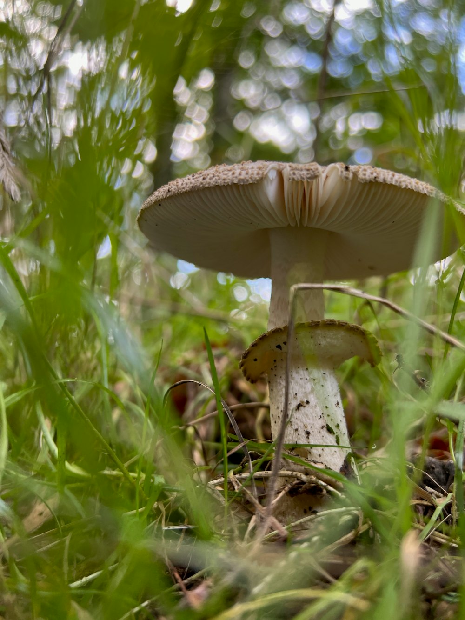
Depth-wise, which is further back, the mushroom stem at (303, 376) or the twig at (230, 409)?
the twig
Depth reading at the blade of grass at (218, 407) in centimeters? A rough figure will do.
approximately 17 cm
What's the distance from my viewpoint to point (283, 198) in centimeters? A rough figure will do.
approximately 19 cm
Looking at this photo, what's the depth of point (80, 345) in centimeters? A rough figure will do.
approximately 23 cm
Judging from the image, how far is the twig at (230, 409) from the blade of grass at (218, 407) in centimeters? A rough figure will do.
approximately 7 cm
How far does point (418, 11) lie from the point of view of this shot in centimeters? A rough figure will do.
approximately 25 cm
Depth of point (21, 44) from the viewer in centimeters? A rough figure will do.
approximately 20 cm
